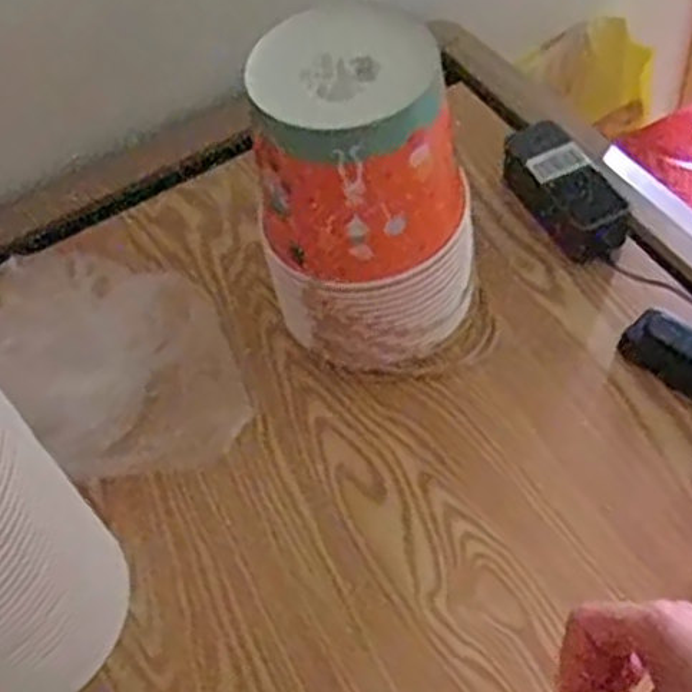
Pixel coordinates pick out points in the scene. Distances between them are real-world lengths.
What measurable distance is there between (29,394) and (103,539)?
0.119 meters

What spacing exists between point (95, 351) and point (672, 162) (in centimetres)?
71.4

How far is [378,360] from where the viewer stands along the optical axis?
0.745m

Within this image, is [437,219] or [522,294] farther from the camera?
[522,294]

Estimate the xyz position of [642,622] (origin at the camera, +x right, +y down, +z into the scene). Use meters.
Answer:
(0.141, 0.131, 0.440)

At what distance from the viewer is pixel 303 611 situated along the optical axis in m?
0.653

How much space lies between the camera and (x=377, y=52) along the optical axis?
0.642 metres

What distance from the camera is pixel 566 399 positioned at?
72.5cm

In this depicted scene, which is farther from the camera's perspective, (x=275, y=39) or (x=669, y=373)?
(x=669, y=373)

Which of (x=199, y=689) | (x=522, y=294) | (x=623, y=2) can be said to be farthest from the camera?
(x=623, y=2)

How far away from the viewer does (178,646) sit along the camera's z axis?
647 mm

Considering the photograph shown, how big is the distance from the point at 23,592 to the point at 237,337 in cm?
27.1

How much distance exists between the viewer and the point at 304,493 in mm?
703

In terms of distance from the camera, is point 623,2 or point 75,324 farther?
point 623,2

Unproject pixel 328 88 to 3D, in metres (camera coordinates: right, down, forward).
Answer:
(-0.011, -0.170, 0.622)

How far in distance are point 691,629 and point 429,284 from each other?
0.338 metres

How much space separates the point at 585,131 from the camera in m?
0.914

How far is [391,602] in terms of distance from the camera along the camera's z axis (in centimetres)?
64.9

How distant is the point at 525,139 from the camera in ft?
2.778

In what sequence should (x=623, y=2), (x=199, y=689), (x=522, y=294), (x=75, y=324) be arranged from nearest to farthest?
1. (x=199, y=689)
2. (x=75, y=324)
3. (x=522, y=294)
4. (x=623, y=2)

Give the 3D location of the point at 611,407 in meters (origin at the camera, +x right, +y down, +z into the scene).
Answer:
(0.203, 0.047, 0.714)

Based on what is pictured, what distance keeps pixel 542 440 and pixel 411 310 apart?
0.140 m

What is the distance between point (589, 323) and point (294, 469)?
0.266 meters
